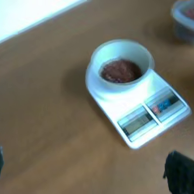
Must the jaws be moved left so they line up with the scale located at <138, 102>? No.
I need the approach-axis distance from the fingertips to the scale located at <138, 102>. 258 mm.
